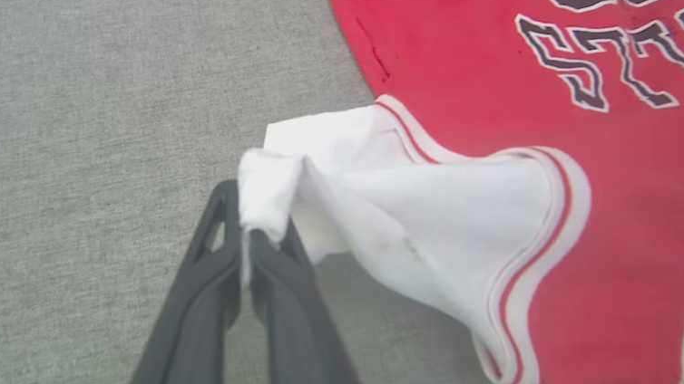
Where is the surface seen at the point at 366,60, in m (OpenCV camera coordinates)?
(0.012, -0.067, 0.228)

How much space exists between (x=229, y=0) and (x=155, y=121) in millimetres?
94

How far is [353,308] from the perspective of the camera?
0.178 meters

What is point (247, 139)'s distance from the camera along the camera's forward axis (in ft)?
0.652

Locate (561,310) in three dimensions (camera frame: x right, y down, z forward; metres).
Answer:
(0.073, 0.039, 0.165)

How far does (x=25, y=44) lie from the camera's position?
20.6 cm

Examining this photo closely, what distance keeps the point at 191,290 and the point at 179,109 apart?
152 mm

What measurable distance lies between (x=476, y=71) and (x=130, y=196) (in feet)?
0.589

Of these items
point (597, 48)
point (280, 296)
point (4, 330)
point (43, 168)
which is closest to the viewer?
point (280, 296)

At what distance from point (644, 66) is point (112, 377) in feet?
0.955

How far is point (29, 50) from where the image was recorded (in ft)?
0.672

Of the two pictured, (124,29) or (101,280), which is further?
(124,29)

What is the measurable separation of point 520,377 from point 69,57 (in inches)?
9.50

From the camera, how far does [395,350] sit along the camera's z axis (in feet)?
0.576

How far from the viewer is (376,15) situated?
240 millimetres

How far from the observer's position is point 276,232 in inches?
3.24

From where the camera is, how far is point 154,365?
2.32 inches

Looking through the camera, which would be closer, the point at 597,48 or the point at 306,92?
the point at 306,92

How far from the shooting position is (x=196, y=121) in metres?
0.199

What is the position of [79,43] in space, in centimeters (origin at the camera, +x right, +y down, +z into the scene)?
(-13.8, -7.9, 21.1)

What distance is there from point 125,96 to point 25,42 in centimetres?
7.2

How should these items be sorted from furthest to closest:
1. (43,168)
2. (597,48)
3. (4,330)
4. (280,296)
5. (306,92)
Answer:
(597,48) → (306,92) → (43,168) → (4,330) → (280,296)

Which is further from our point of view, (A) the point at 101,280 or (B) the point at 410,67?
(B) the point at 410,67
